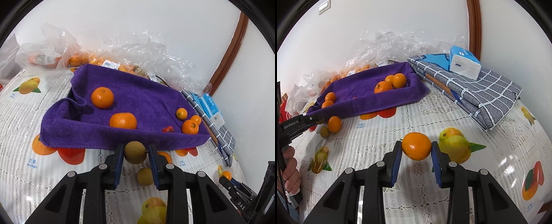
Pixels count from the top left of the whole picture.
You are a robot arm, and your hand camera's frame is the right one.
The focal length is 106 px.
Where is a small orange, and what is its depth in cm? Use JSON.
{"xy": [416, 146], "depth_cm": 10.1}
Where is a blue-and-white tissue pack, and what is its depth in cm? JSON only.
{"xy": [464, 64], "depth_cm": 24.4}
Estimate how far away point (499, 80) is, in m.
0.24
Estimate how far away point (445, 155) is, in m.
0.09
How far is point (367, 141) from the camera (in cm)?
16.0
